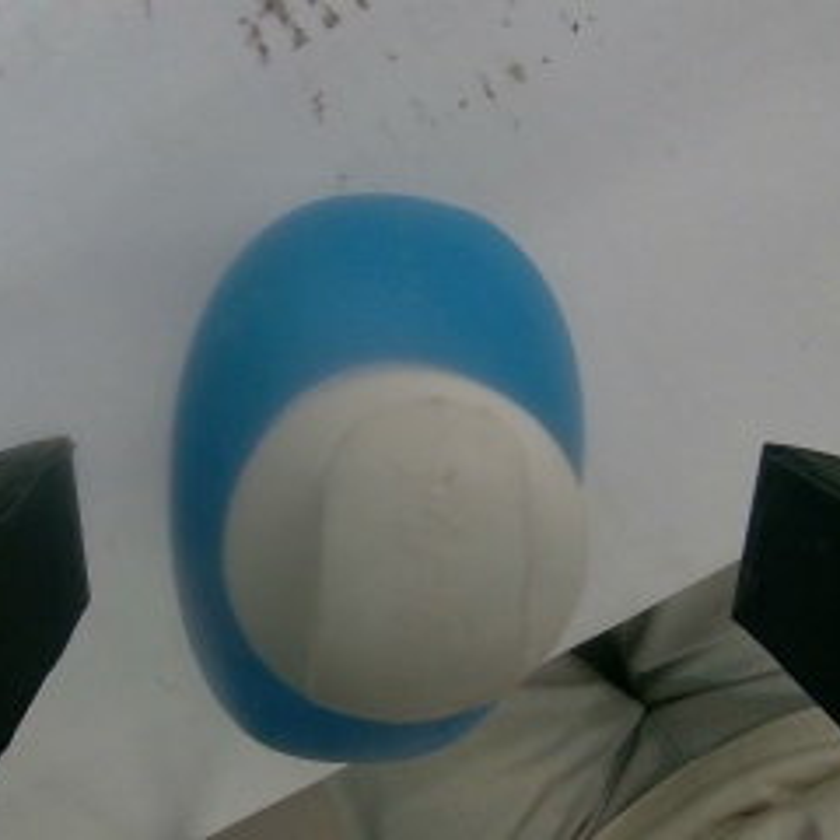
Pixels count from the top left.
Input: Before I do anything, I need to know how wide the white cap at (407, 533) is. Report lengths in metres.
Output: roughly 0.031 m
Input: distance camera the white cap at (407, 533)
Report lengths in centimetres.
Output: roughly 5.8 cm
